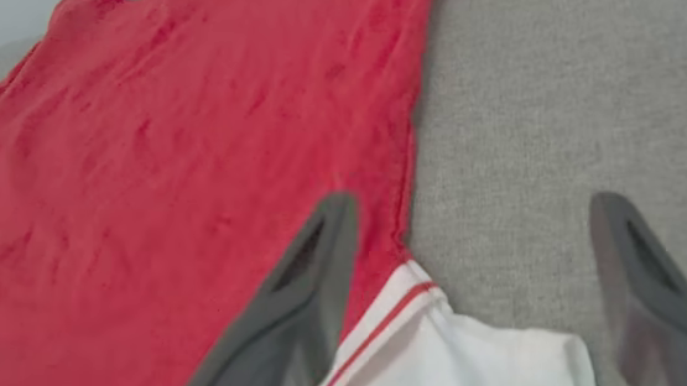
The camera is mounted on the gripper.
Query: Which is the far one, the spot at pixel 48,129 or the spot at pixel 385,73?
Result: The spot at pixel 48,129
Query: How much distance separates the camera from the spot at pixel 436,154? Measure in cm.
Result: 23 cm
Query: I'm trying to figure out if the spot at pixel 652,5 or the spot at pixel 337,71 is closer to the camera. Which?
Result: The spot at pixel 652,5
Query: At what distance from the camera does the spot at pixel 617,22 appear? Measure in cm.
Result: 23 cm
